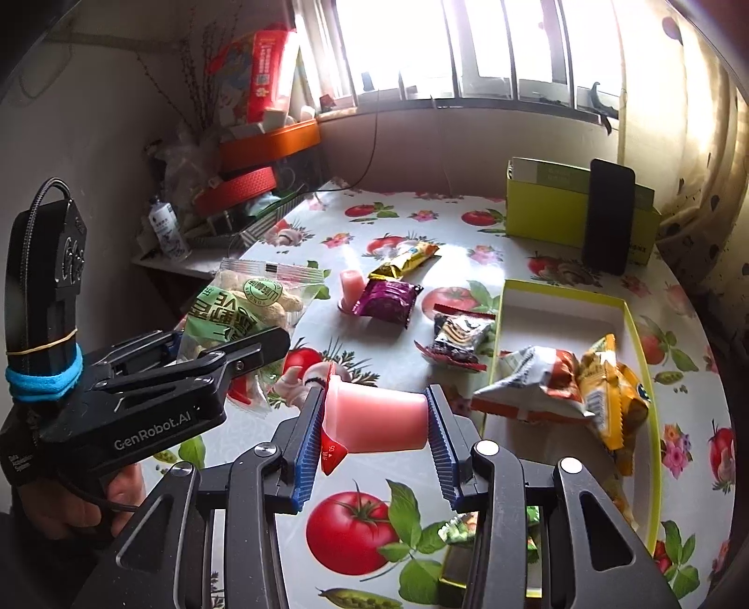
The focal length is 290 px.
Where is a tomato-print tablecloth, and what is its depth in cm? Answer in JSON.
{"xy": [355, 529], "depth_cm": 16.7}
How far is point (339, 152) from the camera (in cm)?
73.7
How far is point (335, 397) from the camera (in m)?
0.104
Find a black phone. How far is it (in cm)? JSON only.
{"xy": [608, 216], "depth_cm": 28.7}
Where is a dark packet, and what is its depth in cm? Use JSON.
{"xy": [456, 337], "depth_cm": 25.1}
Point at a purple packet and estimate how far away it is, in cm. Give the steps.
Pixel: (385, 302)
Edges: (362, 293), (413, 306)
Size in the image = √((413 - 362)² + (306 - 293)²) = 53 px
Real size ≈ 6.0 cm
Distance from the camera = focal length × real size / size in the image = 290 × 6.0 / 53 = 32.8 cm
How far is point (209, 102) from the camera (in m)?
0.646
